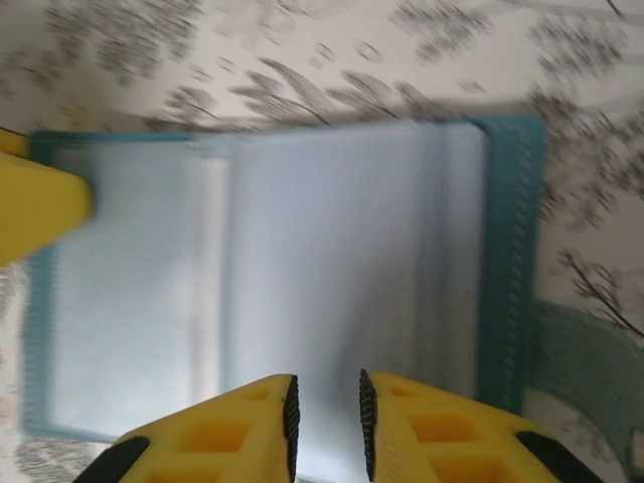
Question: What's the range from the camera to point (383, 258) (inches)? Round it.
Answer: 4

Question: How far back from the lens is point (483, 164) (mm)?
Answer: 95

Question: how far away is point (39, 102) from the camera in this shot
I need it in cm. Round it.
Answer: 16

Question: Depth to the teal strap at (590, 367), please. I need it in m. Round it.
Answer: 0.09

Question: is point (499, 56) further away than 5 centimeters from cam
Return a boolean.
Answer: True

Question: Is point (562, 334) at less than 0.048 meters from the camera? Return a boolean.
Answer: False

